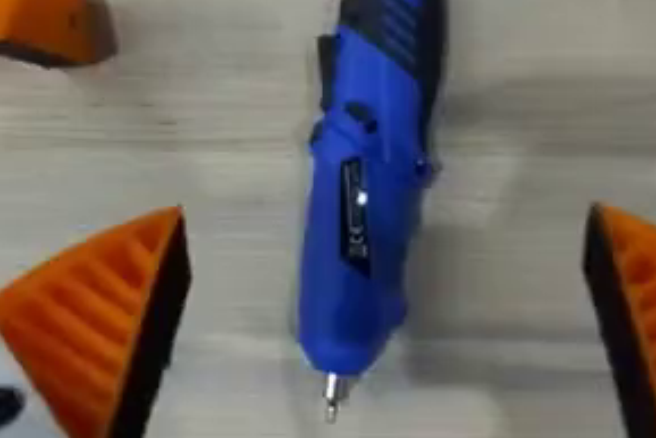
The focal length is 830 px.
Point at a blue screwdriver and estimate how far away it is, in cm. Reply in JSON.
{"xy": [382, 57], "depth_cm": 35.6}
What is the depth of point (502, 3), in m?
0.39
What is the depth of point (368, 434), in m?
0.40
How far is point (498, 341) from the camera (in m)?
0.40
